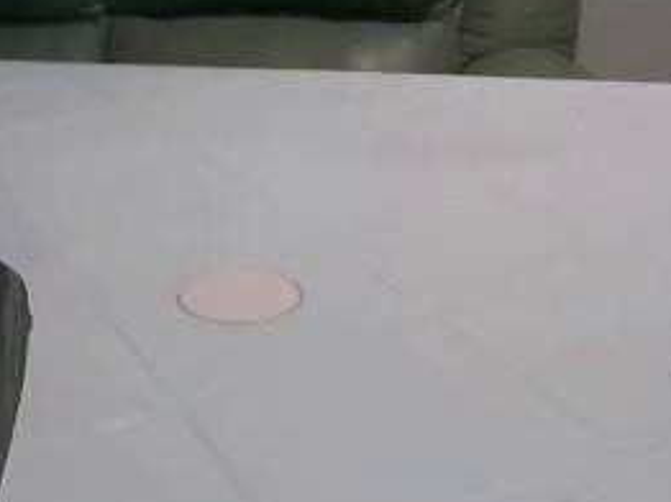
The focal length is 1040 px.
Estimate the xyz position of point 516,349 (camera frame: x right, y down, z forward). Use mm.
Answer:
(62, 34, 372)

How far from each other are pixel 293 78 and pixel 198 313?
0.458m

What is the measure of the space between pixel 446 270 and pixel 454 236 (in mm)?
37

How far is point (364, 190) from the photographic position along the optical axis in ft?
1.728

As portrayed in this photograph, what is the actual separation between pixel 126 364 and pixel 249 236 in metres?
0.122

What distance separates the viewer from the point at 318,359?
0.362m

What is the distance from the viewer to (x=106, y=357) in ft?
1.179

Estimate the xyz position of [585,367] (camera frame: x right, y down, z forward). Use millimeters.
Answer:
(83, 39, 361)

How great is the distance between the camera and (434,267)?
437 millimetres

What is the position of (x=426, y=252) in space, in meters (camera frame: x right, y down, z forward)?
(0.037, 0.001, 0.452)

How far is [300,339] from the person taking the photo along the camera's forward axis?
1.232ft

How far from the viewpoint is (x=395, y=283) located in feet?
1.386

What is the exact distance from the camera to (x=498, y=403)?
338mm

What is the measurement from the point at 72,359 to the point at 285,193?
188mm

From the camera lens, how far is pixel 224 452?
1.011 feet

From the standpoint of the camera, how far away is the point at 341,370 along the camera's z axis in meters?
0.357
